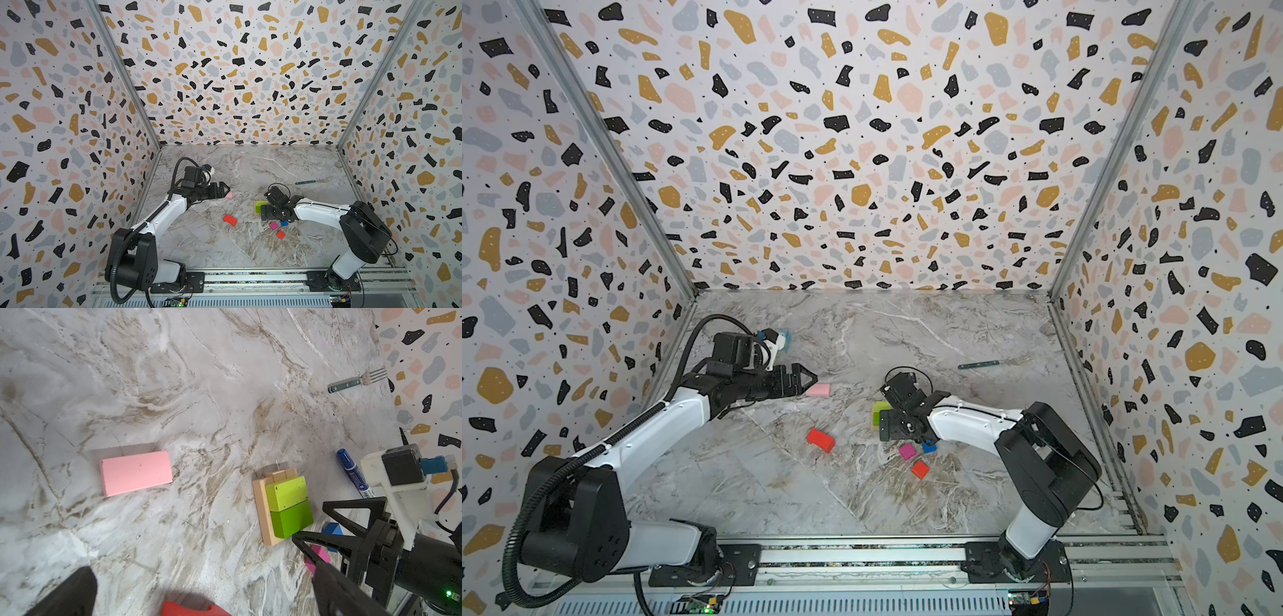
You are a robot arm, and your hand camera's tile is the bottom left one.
1. Along the gripper's pointing direction, would the pink block @ (137, 472) lie beyond a 30 cm advance? Answer yes or no.
No
2. Along the gripper's pointing direction, would the blue-capped marker pen @ (352, 473) lie beyond a 18 cm advance? Answer yes or no.
Yes
3. Say whether the pink block @ (137, 472) is left of the gripper. Answer yes or no.
Yes
4. sideways offset the blue-capped marker pen @ (352, 473) vs gripper
Right by 26.5 cm
